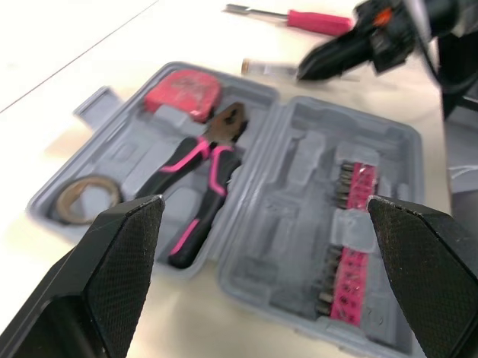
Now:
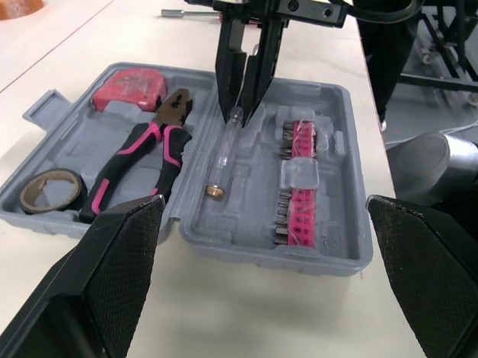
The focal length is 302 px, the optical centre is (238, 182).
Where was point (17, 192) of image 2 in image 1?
[55, 196]
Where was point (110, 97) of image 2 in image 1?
[163, 100]
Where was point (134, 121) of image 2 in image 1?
[183, 132]
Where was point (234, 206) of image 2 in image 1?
[276, 253]
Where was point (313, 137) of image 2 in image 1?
[375, 186]
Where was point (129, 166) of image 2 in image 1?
[171, 183]
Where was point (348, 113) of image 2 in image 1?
[418, 164]
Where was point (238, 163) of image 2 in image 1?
[288, 201]
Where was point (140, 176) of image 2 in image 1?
[181, 200]
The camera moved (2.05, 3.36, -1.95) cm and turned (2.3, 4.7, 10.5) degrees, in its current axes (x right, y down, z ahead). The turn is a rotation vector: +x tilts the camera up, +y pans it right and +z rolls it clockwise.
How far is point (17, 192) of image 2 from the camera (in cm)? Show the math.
In image 1: (55, 196)
Lens distortion: small
With the camera's turn undone = (55, 196) rotated by (-2.3, -4.7, -10.5) degrees = (26, 247)
Parallax in y = 247 - 192 = 55 px
Pixels from centre = 247 - 182 = 65 px
Depth = (focal length · move down - pixels from centre · move ahead) / parallax = (302 · 3.36 - 65 · (-1.95)) / 55 = (1014.72 - (-126.75)) / 55 = 1141.47 / 55 = 20.8 cm
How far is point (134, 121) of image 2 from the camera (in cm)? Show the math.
In image 1: (183, 132)
Lens distortion: small
With the camera's turn undone = (183, 132) rotated by (-2.3, -4.7, -10.5) degrees = (150, 157)
Parallax in y = 157 - 121 = 36 px
Pixels from centre = 157 - 182 = -25 px
Depth = (focal length · move down - pixels from centre · move ahead) / parallax = (302 · 3.36 - (-25) · (-1.95)) / 36 = (1014.72 - 48.75) / 36 = 965.97 / 36 = 26.8 cm
